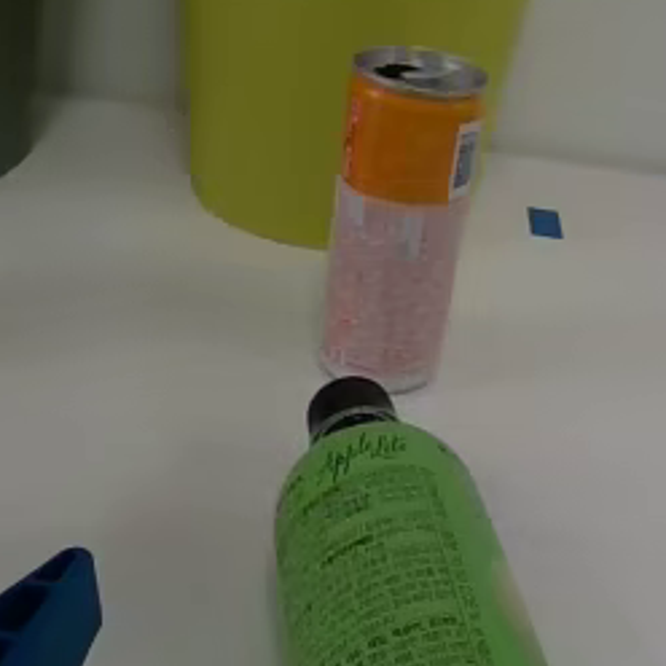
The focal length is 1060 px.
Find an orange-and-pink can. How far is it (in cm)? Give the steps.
Pixel: (404, 186)
Opposite edges: (336, 210), (464, 227)
Size in pixels = √((464 - 336)² + (227 - 210)²) = 129 px
Real size ≈ 5.0 cm
Distance = focal length × real size / size in pixels = 1060 × 5.0 / 129 = 41.1 cm
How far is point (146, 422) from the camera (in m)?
0.397
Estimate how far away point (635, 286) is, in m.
0.570
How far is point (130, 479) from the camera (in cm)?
36.8
